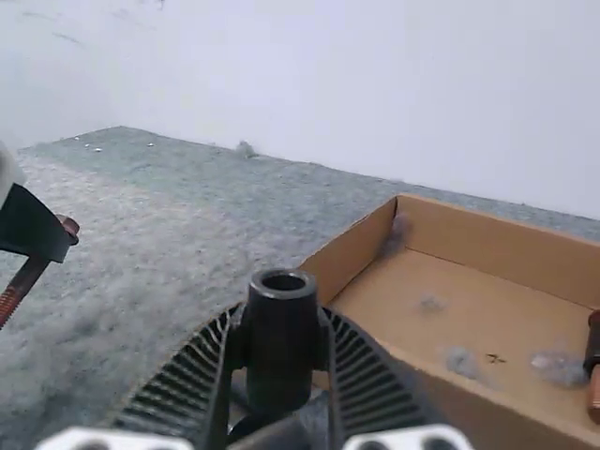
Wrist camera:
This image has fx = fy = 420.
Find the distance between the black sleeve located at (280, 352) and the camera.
4.4 in
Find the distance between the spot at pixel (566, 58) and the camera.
13.2 in
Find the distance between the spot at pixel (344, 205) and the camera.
15.5 in
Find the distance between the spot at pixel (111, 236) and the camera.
13.1 in
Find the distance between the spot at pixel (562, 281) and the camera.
10.2 in
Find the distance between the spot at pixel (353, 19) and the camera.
16.1 in
